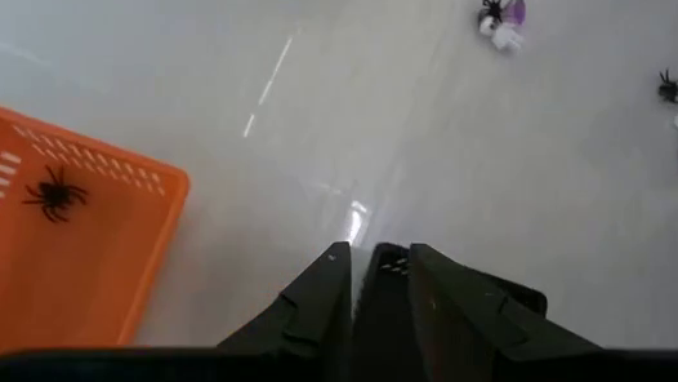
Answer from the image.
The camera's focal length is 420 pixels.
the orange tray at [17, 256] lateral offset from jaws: Left by 19.7 cm.
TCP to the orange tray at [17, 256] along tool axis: 11.1 cm.
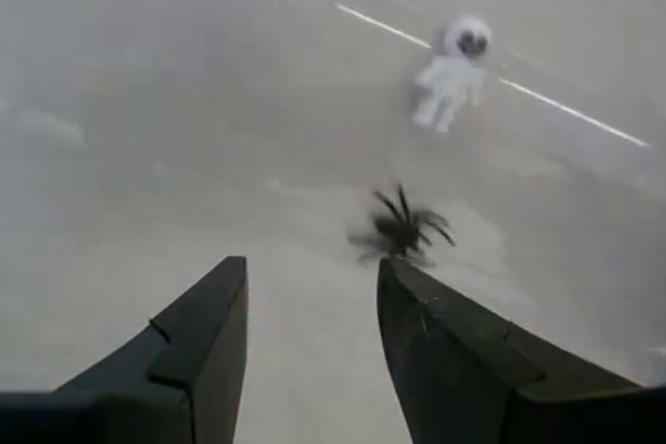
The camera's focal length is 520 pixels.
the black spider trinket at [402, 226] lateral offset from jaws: Right by 3.3 cm.
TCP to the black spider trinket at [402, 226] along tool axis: 7.2 cm.
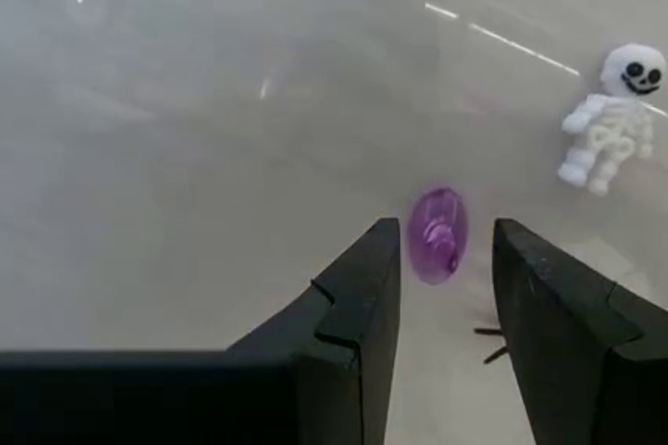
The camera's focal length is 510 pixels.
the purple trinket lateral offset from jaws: Left by 0.4 cm.
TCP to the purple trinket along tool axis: 1.5 cm.
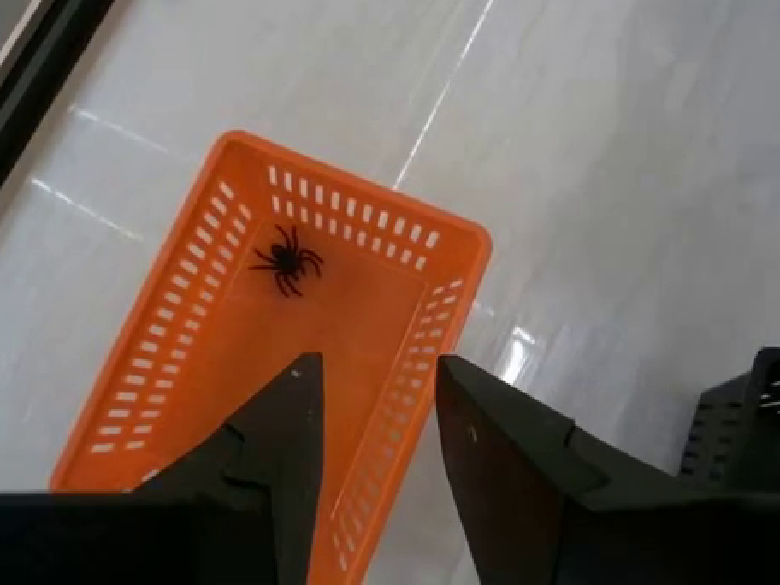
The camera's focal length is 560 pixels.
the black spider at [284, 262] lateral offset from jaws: Left by 3.2 cm.
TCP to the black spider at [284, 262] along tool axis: 15.0 cm.
